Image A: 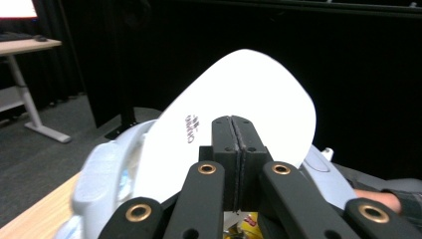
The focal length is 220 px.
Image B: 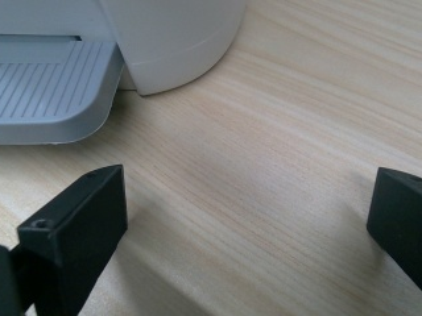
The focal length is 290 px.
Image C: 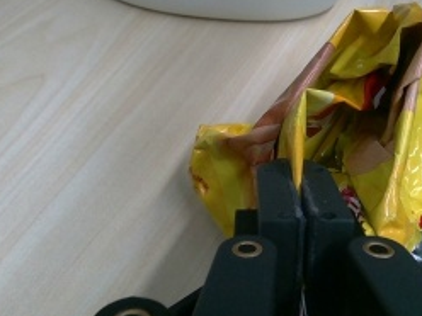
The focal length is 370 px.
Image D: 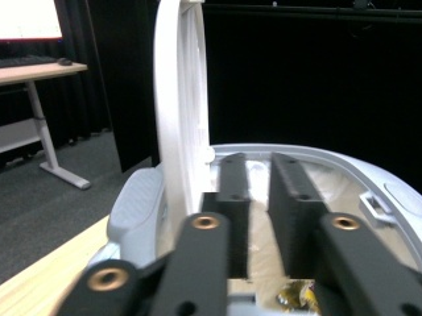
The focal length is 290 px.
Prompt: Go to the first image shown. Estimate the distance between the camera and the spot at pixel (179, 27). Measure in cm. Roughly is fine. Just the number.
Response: 131

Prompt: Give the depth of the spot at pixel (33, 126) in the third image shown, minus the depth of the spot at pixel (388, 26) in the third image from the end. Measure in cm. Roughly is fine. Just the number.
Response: 4

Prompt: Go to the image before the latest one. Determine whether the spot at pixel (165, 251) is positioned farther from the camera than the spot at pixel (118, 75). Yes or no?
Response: No

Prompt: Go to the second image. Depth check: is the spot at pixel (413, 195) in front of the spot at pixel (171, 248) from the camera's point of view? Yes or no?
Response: Yes

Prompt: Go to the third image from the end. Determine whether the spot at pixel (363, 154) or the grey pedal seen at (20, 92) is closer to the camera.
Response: grey pedal seen at (20, 92)

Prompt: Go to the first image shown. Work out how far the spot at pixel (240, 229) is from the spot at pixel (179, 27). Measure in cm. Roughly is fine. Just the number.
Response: 126

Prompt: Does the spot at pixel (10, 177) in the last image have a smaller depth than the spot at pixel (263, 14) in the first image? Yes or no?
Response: No

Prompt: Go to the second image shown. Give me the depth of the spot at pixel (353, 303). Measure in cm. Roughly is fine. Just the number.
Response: 9

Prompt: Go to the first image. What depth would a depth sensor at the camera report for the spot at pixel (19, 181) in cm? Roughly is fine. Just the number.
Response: 134

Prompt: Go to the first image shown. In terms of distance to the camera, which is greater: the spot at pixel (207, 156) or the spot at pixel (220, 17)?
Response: spot at pixel (220, 17)

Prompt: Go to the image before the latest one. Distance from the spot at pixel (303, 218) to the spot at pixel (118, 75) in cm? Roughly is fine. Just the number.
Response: 15

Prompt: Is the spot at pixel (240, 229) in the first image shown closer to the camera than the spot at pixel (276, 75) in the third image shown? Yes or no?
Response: No

